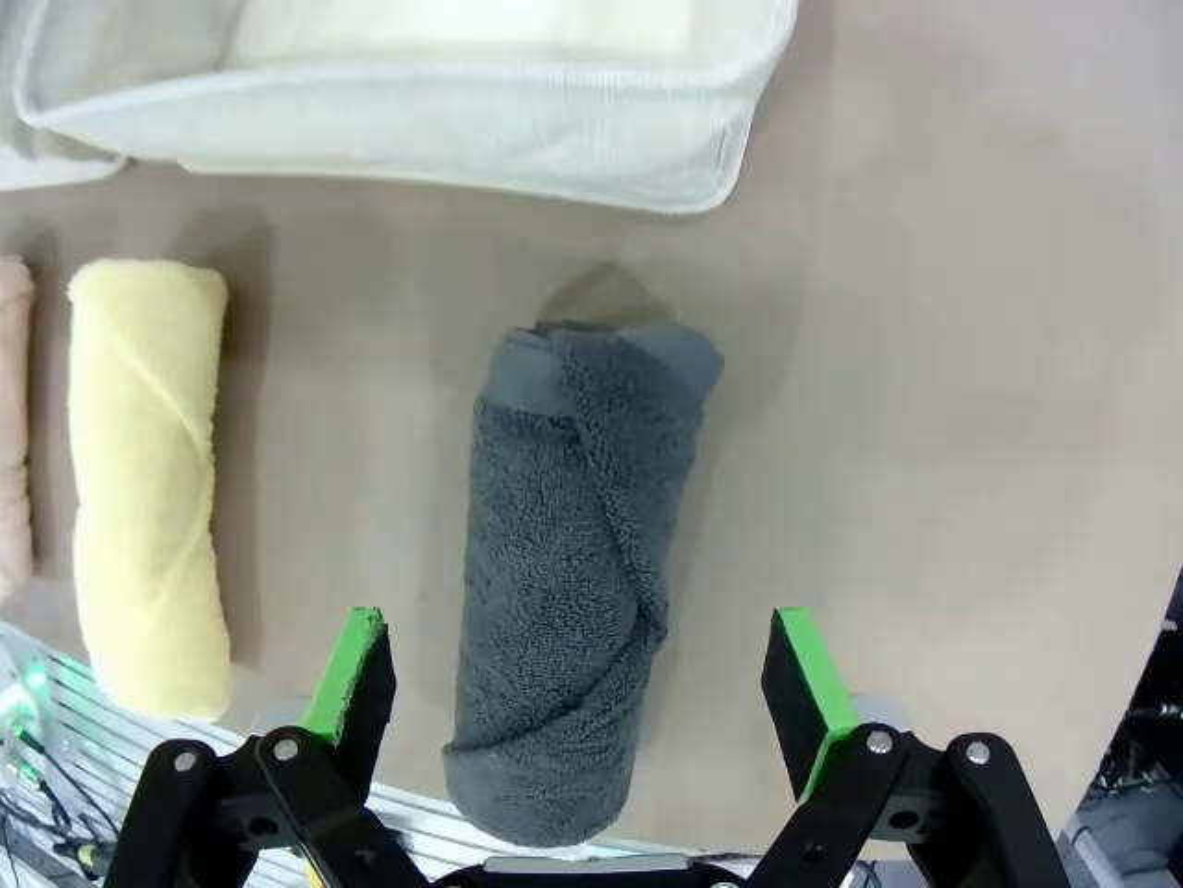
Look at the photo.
Q1. Jaw opening for the grey towel at (588, 411) (cm)? A rough figure will do. Reply in plain English.
A1. Edge to edge, the grey towel at (588, 411) spans 7 cm.

Q2. How far does the camera sit from the grey towel at (588, 411) (cm)? A rough figure will do. Reply in plain English.
A2. The camera is separated from the grey towel at (588, 411) by 18 cm.

Q3. How much distance lies between the cream towel roll at (145, 337) and the grey towel at (588, 411), point to point (cm)? A rough figure will do. Reply in plain English.
A3. distance from the cream towel roll at (145, 337) to the grey towel at (588, 411) is roughly 19 cm

